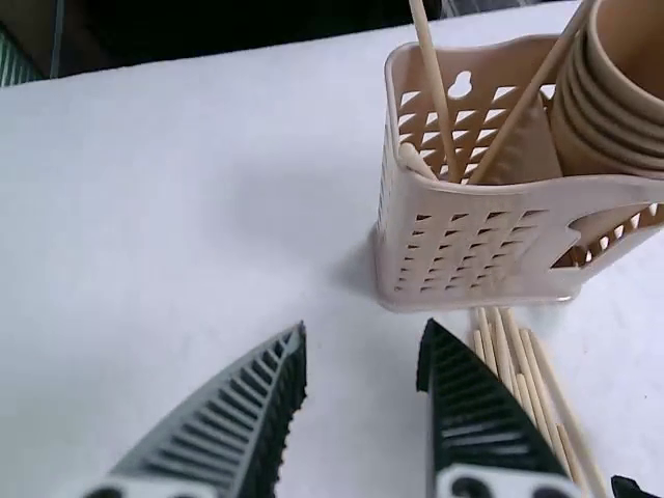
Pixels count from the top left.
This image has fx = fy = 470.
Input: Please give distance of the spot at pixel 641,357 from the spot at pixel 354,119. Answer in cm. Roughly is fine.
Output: about 28 centimeters
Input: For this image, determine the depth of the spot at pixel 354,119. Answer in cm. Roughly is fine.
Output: about 41 centimeters
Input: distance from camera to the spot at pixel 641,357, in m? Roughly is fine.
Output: about 0.29 meters
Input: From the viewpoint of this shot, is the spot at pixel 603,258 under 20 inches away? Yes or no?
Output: yes
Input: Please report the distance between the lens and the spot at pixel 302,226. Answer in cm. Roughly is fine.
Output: about 37 centimeters
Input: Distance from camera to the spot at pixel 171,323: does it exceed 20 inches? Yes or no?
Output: no
